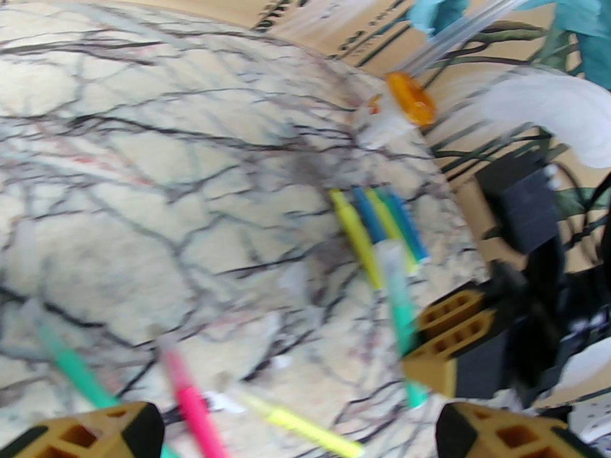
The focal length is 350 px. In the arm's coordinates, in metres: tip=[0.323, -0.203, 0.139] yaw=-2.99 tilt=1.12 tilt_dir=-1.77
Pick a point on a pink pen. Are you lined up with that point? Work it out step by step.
Pink pen: pixel (192, 403)
Where the gripper would land if lowered straight down: (159, 418)
Offset right in the image ≈ 0.017 m
Offset up in the image ≈ 0.012 m
Image right, in the arm's axes = (cos(yaw), sin(yaw)) = (cos(-2.99), sin(-2.99)) = (-0.989, -0.151)
Image up, in the arm's axes = (-sin(yaw), cos(yaw)) = (0.151, -0.989)
Move = offset right × image right + offset up × image up = 0.017 × (-0.989, -0.151) + 0.012 × (0.151, -0.989) = (-0.015, -0.014) m
Goal = tip + move = (0.323, -0.203) + (-0.015, -0.014) = (0.308, -0.217) m
Length of the move = √((-0.015)² + (-0.014)²) = 0.021 m
Lined up (within 0.02 m)? 0.021 ≥ 0.02, so no
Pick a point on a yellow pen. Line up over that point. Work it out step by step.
Yellow pen: pixel (238, 390)
Where the gripper would land if lowered straight down: (159, 418)
Offset right in the image ≈ 0.056 m
Offset up in the image ≈ 0.026 m
Image right, in the arm's axes = (cos(yaw), sin(yaw)) = (cos(-2.99), sin(-2.99)) = (-0.989, -0.151)
Image up, in the arm's axes = (-sin(yaw), cos(yaw)) = (0.151, -0.989)
Move = offset right × image right + offset up × image up = 0.056 × (-0.989, -0.151) + 0.026 × (0.151, -0.989) = (-0.051, -0.034) m
Goal = tip + move = (0.323, -0.203) + (-0.051, -0.034) = (0.272, -0.237) m
Length of the move = √((-0.051)² + (-0.034)²) = 0.061 m
Lined up to begin with (within 0.02 m)? 0.061 ≥ 0.02, so no
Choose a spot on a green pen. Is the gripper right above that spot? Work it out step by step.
Green pen: pixel (65, 357)
Where the gripper would land if lowered straight down: (159, 418)
Offset right in the image ≈ -0.062 m
Offset up in the image ≈ 0.022 m
Image right, in the arm's axes = (cos(yaw), sin(yaw)) = (cos(-2.99), sin(-2.99)) = (-0.989, -0.151)
Image up, in the arm's axes = (-sin(yaw), cos(yaw)) = (0.151, -0.989)
Move = offset right × image right + offset up × image up = -0.062 × (-0.989, -0.151) + 0.022 × (0.151, -0.989) = (0.065, -0.012) m
Goal = tip + move = (0.323, -0.203) + (0.065, -0.012) = (0.388, -0.215) m
Length of the move = √(0.065² + (-0.012)²) = 0.066 m
Lined up (within 0.02 m)? 0.066 ≥ 0.02, so no
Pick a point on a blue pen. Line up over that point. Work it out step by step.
Blue pen: pixel (394, 203)
Where the gripper would land if lowered straight down: (159, 418)
Offset right in the image ≈ 0.262 m
Offset up in the image ≈ 0.278 m
Image right, in the arm's axes = (cos(yaw), sin(yaw)) = (cos(-2.99), sin(-2.99)) = (-0.989, -0.151)
Image up, in the arm's axes = (-sin(yaw), cos(yaw)) = (0.151, -0.989)
Move = offset right × image right + offset up × image up = 0.262 × (-0.989, -0.151) + 0.278 × (0.151, -0.989) = (-0.217, -0.315) m
Goal = tip + move = (0.323, -0.203) + (-0.217, -0.315) = (0.106, -0.518) m
Length of the move = √((-0.217)² + (-0.315)²) = 0.383 m
Lined up to begin with (within 0.02 m)? 0.383 ≥ 0.02, so no
